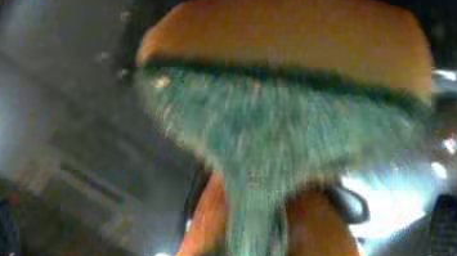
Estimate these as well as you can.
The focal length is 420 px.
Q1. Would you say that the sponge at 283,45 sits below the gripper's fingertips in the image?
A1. no

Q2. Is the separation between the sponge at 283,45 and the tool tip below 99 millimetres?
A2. yes

